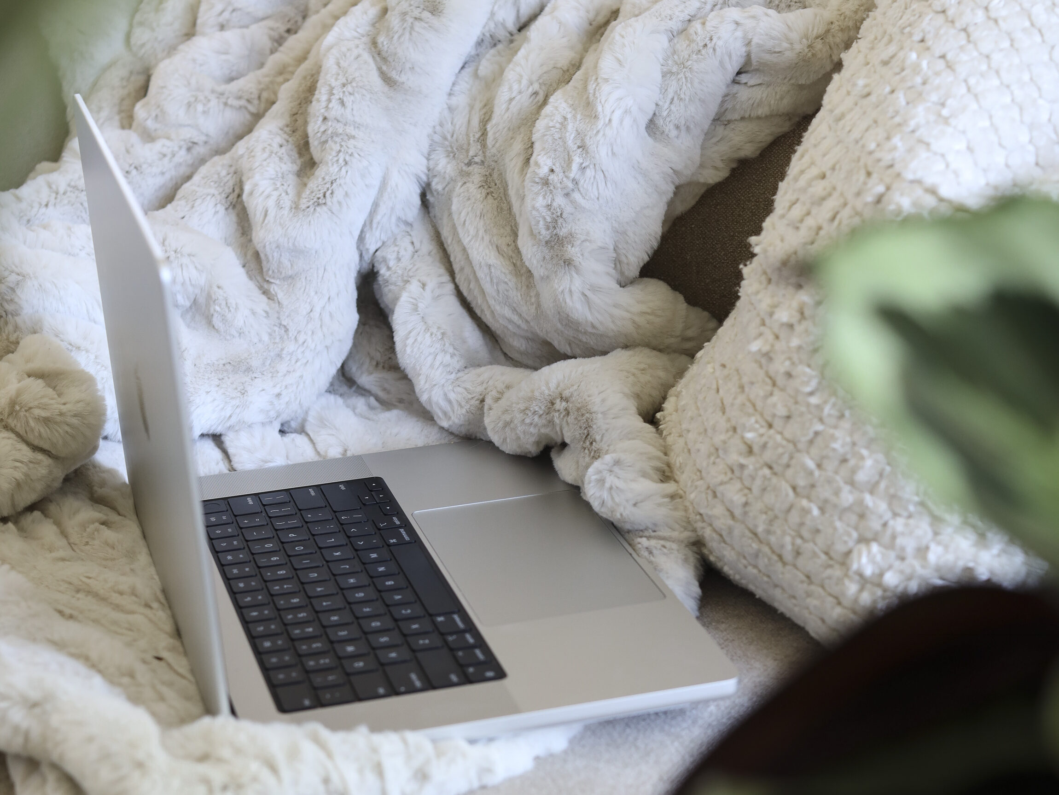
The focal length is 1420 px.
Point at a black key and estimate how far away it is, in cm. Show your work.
Position in the image: (425, 579)
Edge pixels: (400, 546), (448, 612)
Size in the image = sqrt((448 - 400)^2 + (612 - 546)^2) = 82 px
Real size: about 4.7 cm
Distance = focal length * real size / size in the image = 1420 * 4.7 / 82 = 81.4 cm
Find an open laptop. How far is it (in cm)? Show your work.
Position in the image: (377, 558)
Edge pixels: (118, 399), (721, 695)
Size in the image = sqrt((721 - 118)^2 + (695 - 399)^2) = 672 px
Real size: about 37.2 cm
Distance = focal length * real size / size in the image = 1420 * 37.2 / 672 = 78.6 cm
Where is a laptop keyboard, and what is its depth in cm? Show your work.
Position in the image: (342, 597)
Edge pixels: (205, 501), (467, 684)
Size in the image = sqrt((467 - 205)^2 + (684 - 501)^2) = 320 px
Real size: about 18.1 cm
Distance = focal length * real size / size in the image = 1420 * 18.1 / 320 = 80.3 cm
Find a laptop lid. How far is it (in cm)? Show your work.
Position in the image: (150, 404)
Edge pixels: (78, 94), (214, 713)
Size in the image = sqrt((214 - 78)^2 + (713 - 94)^2) = 634 px
Real size: about 31.9 cm
Distance = focal length * real size / size in the image = 1420 * 31.9 / 634 = 71.4 cm
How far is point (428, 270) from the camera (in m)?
1.06
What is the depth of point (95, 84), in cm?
120.3
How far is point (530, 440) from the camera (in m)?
0.95
